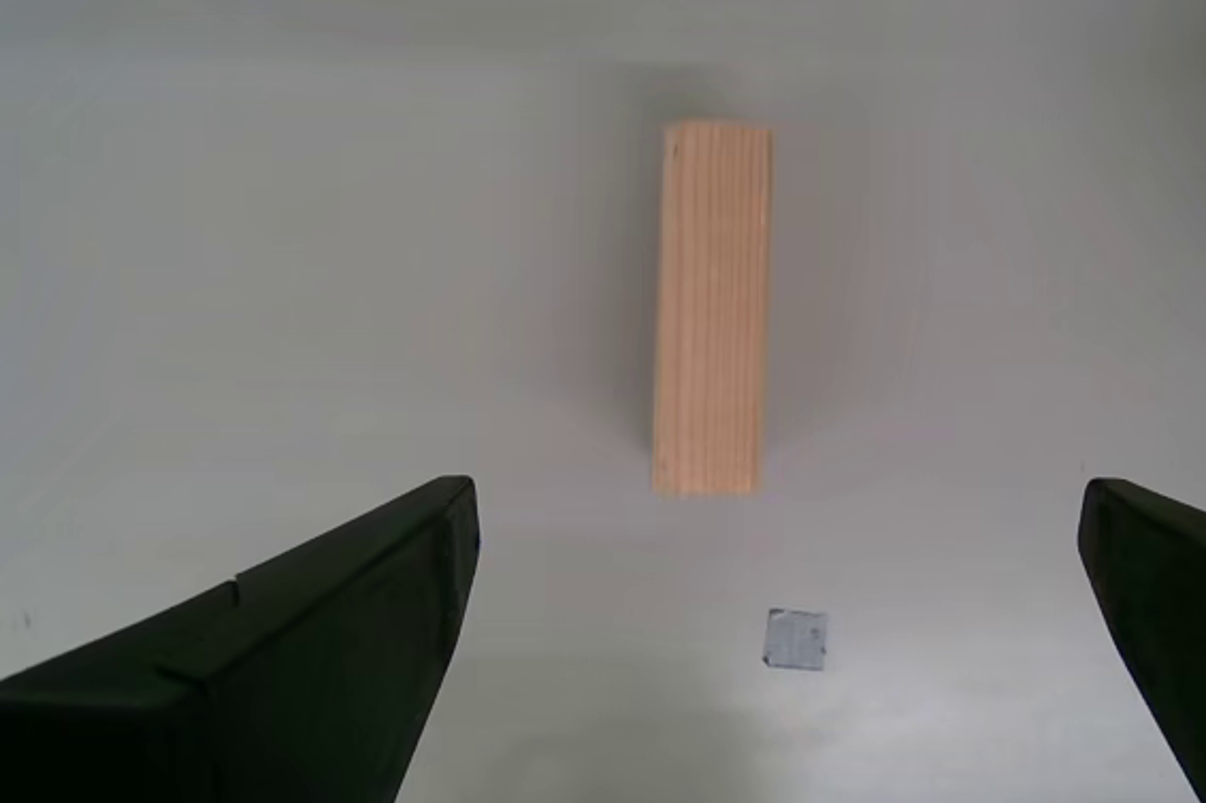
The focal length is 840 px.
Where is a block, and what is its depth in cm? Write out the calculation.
Pixel: (716, 165)
Edges: (706, 492), (719, 121)
Size in pixels = √((719 - 706)² + (492 - 121)²) = 371 px
Actual size ≈ 12.0 cm
Distance = focal length · actual size / size in pixels = 840 · 12.0 / 371 = 27.2 cm
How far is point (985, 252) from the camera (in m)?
0.334
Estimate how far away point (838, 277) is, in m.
0.334
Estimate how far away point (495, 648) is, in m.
0.336
